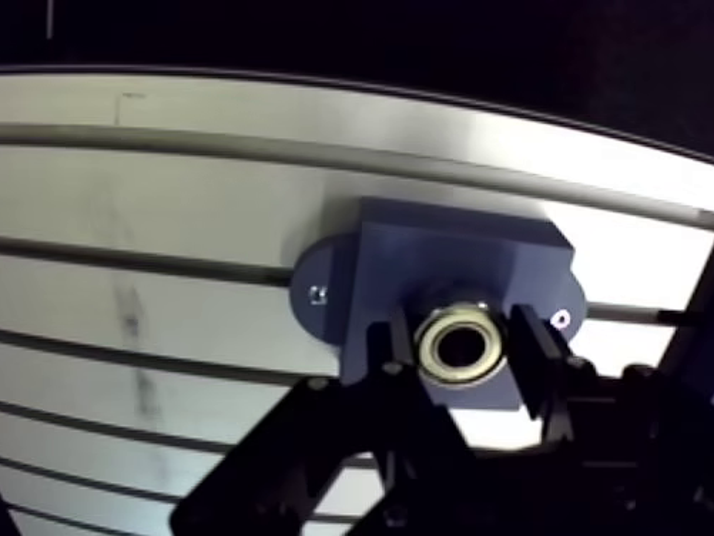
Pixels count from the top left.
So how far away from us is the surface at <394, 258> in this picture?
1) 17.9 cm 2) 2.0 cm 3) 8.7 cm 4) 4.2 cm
1

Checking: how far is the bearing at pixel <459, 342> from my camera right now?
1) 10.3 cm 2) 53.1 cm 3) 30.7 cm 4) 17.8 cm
4

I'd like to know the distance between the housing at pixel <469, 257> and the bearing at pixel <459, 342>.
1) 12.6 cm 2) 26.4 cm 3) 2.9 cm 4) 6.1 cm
3

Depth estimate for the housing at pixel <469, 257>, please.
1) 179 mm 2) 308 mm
1

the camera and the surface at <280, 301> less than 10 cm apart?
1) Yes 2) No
2

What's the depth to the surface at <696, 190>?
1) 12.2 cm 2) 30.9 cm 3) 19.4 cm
3

